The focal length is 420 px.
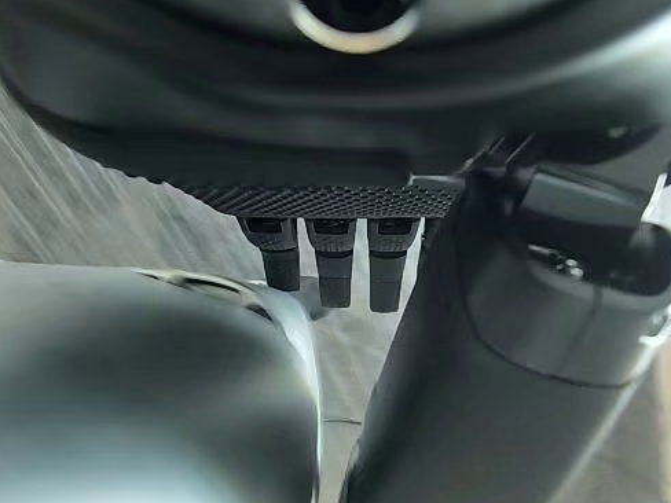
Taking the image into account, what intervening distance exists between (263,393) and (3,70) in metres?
0.118

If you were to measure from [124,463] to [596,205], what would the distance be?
0.385 ft

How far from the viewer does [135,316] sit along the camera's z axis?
141 millimetres

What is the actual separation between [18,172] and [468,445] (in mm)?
619

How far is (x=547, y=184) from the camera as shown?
0.064 meters

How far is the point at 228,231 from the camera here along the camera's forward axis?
643 mm

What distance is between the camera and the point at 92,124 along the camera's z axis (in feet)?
0.225

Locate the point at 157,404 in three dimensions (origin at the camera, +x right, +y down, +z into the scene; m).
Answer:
(-0.051, 0.044, 0.120)

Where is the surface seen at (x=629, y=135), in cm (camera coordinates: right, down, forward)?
(4.3, -1.7, 6.0)

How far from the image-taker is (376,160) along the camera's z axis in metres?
0.067

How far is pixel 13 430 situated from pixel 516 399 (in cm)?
10.8

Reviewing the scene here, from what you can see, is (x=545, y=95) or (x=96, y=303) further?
(x=96, y=303)

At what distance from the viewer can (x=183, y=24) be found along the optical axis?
61mm

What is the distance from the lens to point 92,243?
564 mm

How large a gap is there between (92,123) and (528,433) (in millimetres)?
87

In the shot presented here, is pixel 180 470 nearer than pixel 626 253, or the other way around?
pixel 626 253

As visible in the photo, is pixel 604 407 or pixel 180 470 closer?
pixel 604 407

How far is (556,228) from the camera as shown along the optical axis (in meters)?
0.067

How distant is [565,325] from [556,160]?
2.6 cm

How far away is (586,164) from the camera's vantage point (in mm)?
63

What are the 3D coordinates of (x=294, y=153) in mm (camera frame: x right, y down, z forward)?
(-6, -15, 67)
